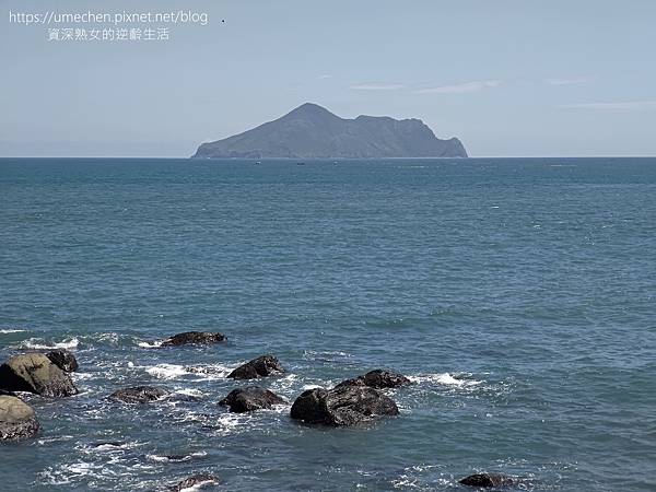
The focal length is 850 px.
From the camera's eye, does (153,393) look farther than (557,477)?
Yes

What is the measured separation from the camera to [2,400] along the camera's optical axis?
39031mm

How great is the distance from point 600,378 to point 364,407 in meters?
14.8

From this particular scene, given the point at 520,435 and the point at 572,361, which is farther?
the point at 572,361

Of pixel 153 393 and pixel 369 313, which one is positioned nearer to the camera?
pixel 153 393

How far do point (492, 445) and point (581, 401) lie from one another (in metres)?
8.23

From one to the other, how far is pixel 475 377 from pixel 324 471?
15798 mm

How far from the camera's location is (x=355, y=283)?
76562mm

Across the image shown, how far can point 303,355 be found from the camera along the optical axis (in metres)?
52.9

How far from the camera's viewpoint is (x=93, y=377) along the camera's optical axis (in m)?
48.1

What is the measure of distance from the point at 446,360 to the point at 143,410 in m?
18.8

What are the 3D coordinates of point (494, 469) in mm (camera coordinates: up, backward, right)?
(-9249, -35219, 6897)

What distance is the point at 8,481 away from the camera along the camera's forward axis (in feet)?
109

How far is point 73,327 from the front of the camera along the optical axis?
196 ft

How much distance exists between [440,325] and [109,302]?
26.4 meters

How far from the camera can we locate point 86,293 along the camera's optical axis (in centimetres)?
7069

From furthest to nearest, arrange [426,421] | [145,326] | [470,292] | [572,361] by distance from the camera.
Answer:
[470,292], [145,326], [572,361], [426,421]

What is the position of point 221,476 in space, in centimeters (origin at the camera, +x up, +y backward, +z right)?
(-919, -3400, -426)

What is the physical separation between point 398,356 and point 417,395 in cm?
767

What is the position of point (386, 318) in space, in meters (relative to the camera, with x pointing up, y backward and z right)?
(-5.33, -62.41, 4.29)

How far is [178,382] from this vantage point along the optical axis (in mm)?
47344

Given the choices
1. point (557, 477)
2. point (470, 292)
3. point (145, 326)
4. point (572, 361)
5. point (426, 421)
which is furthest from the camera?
point (470, 292)

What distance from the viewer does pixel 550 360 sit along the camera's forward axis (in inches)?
2016
